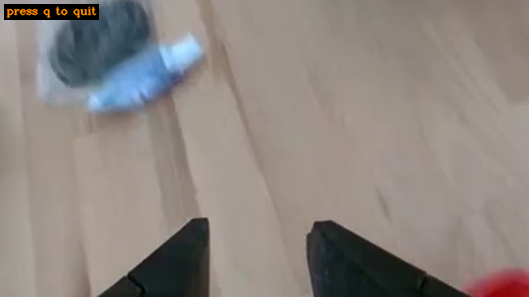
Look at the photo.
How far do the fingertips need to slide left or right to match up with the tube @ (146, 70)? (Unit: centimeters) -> 5.7 to the left
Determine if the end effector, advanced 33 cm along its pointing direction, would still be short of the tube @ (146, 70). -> No
